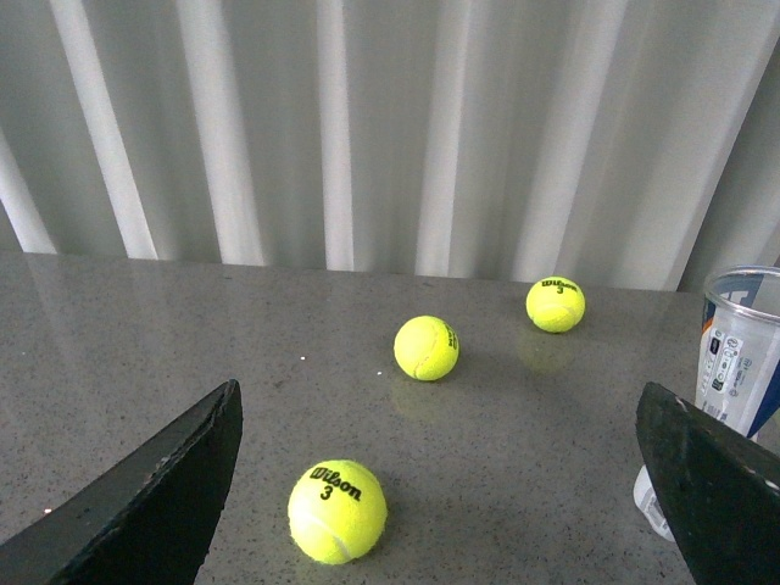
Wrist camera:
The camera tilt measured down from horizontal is 29 degrees.
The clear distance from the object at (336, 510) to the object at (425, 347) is 160 millimeters.
